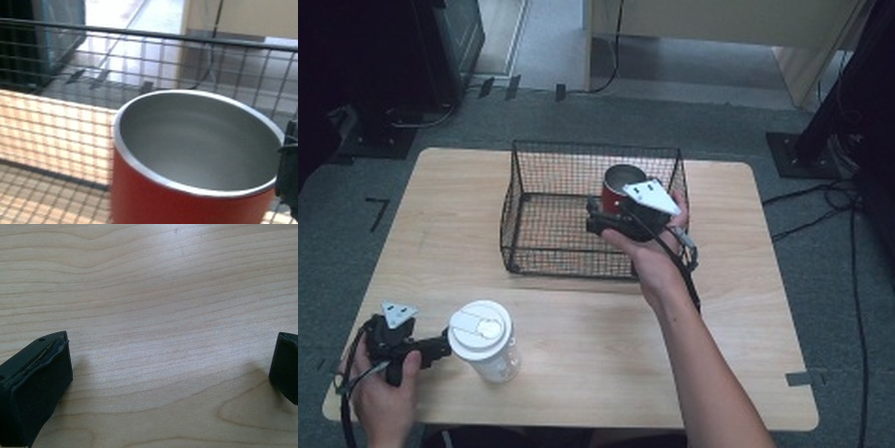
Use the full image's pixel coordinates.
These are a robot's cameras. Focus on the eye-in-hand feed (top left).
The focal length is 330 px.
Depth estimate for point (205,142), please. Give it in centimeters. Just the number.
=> 22
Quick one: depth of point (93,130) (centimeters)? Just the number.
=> 39
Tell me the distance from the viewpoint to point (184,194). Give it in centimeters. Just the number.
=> 14
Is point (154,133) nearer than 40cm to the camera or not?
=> yep
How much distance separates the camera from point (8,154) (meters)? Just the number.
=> 0.34
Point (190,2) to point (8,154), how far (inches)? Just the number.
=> 49
